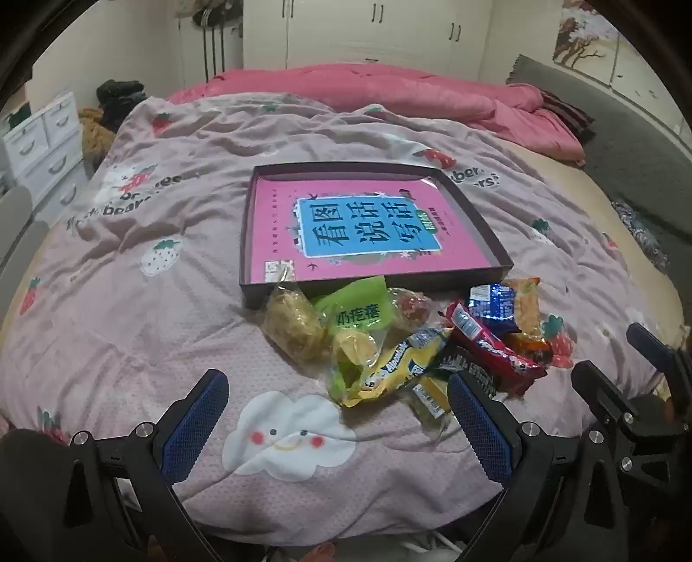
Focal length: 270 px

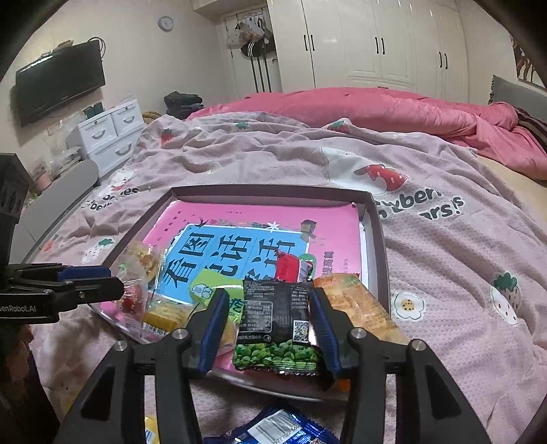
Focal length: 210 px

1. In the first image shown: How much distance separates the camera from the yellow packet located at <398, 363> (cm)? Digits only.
19.6
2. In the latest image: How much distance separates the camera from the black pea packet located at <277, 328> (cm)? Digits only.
11.1
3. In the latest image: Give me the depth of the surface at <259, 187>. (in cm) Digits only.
27.8
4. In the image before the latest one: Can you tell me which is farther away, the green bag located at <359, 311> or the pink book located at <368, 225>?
pink book
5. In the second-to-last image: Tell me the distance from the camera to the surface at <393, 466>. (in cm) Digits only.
16.7
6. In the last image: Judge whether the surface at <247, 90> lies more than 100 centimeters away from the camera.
Yep.
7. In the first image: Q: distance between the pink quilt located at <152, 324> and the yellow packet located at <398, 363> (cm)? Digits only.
22.6
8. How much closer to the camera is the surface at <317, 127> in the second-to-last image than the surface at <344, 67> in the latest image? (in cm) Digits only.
114.1
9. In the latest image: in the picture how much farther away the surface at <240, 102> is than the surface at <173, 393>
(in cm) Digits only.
71.3
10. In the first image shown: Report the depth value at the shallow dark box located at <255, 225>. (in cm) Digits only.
30.1
